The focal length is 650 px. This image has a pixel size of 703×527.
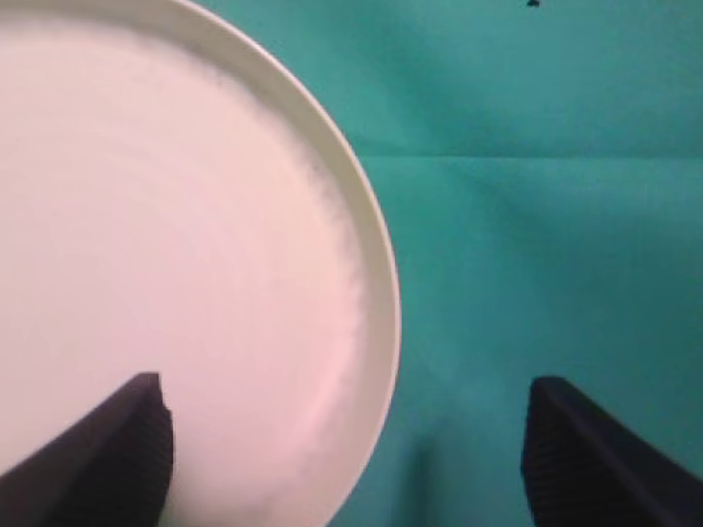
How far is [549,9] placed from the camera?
204 mm

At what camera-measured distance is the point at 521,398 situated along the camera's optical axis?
98mm

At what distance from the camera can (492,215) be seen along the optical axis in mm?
216

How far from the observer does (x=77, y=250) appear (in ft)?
0.669

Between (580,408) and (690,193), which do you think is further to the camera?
(690,193)

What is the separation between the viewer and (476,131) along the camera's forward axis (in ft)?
0.691

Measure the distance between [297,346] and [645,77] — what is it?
0.143 meters

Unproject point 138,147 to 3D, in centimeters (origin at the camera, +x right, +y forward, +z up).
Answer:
(-6.6, 20.0, 3.6)

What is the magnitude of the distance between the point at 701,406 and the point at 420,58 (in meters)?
0.156

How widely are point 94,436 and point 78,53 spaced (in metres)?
0.142

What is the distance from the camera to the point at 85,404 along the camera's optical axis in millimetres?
210

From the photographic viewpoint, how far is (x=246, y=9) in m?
0.198

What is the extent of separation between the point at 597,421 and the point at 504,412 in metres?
0.017

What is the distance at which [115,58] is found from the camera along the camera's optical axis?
194 mm

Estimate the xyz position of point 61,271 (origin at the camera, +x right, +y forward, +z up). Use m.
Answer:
(-0.091, 0.204, -0.002)

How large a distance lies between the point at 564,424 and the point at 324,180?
126 mm

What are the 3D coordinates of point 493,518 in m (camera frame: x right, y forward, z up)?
(0.050, 0.237, -0.090)

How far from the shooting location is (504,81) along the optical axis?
0.208 m

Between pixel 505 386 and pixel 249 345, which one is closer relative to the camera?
pixel 505 386

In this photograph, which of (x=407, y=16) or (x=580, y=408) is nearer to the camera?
(x=580, y=408)
